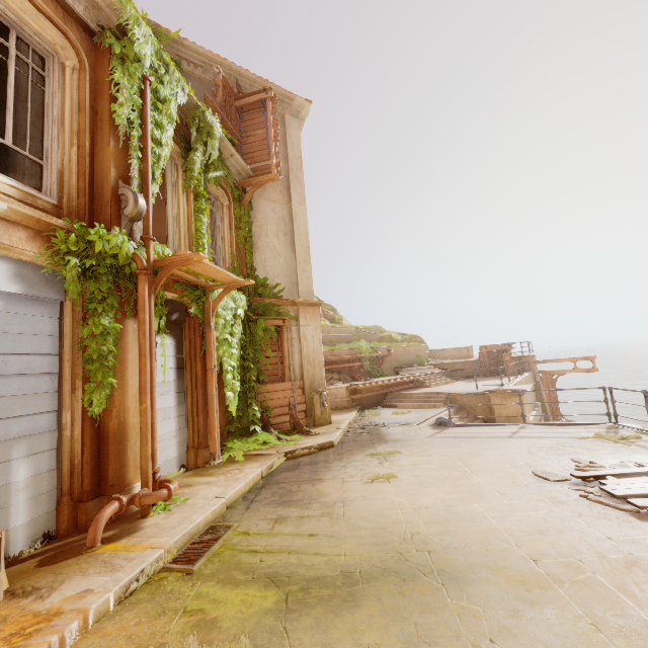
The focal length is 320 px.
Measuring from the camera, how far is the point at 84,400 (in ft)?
16.1

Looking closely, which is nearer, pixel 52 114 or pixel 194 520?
pixel 194 520

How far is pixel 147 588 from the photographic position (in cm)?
355

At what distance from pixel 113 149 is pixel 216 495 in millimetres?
6376

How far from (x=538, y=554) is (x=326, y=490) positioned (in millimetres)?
3340

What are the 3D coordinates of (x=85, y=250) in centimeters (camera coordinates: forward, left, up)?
(506, 373, 115)

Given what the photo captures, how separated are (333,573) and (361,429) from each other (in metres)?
7.58

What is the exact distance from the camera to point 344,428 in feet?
35.5

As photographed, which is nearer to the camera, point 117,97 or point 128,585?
point 128,585

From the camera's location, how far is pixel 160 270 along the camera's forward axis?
6645 millimetres

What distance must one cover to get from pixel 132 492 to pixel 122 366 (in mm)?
2083

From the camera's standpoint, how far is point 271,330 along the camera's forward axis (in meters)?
11.1

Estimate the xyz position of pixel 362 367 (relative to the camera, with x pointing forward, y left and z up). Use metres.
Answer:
(19.69, -2.37, -2.61)

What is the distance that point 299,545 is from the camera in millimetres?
4180

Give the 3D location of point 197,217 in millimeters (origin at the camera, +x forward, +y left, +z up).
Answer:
(8578, 3337, 2828)

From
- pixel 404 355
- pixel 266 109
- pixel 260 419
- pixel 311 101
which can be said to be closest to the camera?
pixel 260 419

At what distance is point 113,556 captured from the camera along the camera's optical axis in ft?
13.1

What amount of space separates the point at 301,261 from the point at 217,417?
6.65m

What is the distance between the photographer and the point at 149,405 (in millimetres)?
5320

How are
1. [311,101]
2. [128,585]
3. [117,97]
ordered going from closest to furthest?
[128,585] < [117,97] < [311,101]

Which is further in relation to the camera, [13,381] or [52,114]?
[52,114]

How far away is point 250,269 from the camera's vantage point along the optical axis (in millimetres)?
11195

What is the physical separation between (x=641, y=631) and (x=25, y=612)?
5389 millimetres
